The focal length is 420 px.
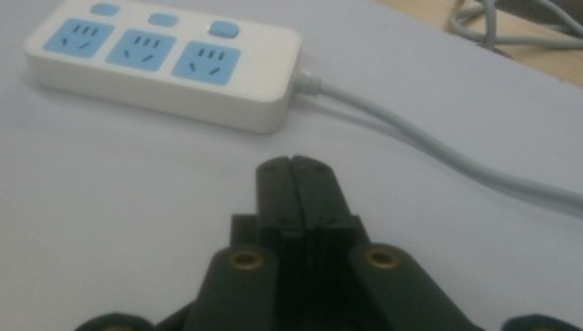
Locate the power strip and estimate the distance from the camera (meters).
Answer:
(164,64), 0.243 meters

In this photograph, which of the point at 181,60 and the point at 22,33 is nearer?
the point at 181,60

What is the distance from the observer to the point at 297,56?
0.26 m

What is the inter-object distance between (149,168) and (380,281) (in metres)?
0.19

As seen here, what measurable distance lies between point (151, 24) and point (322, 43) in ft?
0.41

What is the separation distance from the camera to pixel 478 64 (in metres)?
0.32

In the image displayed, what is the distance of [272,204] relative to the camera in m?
0.09

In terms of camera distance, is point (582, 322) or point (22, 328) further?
point (582, 322)

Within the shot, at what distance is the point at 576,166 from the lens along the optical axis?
27.0 cm

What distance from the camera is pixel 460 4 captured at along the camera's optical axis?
1.320 feet

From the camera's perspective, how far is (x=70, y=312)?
183 millimetres

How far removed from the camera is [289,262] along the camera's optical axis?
0.275ft

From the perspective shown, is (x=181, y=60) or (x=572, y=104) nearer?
(x=181, y=60)

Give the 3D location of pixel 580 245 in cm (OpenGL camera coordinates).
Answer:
(15.2, -4.2, -23.6)

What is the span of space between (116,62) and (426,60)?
8.55 inches

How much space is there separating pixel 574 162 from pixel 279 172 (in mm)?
232

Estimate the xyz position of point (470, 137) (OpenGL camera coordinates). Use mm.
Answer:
(112, 18, -275)

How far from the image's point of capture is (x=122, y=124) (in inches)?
9.87
